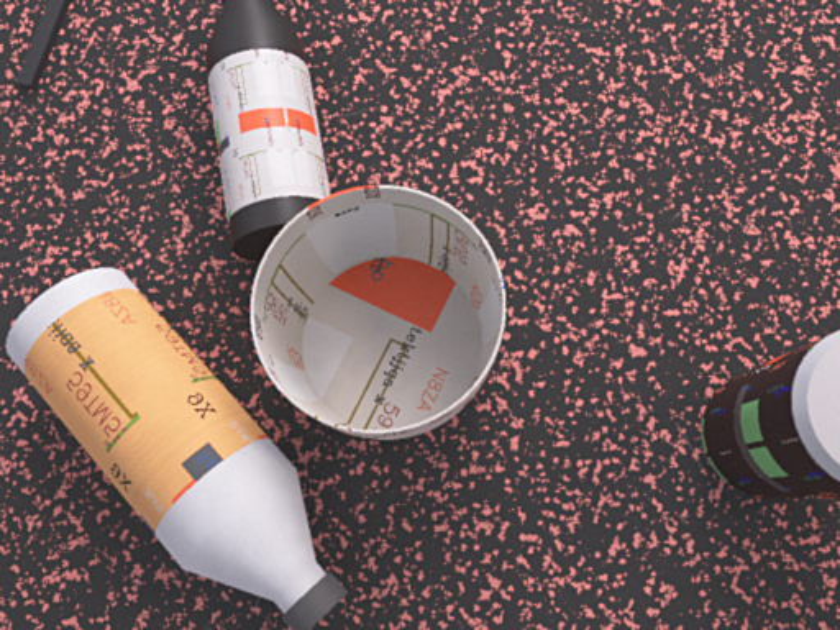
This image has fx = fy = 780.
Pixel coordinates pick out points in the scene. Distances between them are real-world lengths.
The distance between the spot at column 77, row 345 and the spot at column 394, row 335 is 6.3 inches.
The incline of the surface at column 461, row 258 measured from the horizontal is 85°.
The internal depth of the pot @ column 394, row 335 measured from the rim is 3.3 inches.
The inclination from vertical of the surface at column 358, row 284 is 90°.
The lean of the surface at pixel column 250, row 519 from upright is 58°.
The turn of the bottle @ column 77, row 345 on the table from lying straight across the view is 47°.
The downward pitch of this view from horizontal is 76°.
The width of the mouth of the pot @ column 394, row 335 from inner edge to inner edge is 4.4 inches.
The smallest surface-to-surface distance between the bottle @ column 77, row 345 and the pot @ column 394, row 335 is 1.0 inches.
